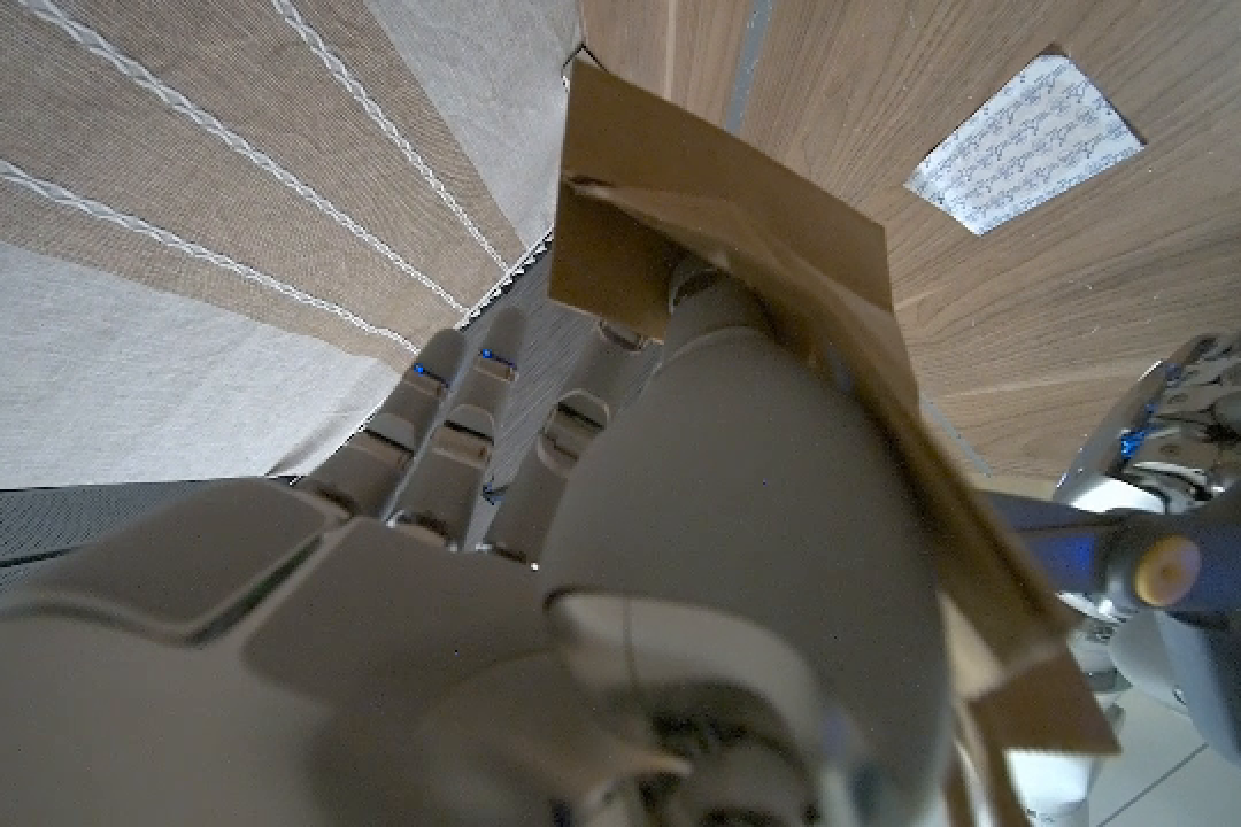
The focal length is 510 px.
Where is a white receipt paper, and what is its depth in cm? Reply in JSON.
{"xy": [1026, 141], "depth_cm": 29.0}
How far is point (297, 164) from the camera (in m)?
0.51
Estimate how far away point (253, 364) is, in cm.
67.8
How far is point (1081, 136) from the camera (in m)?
0.27
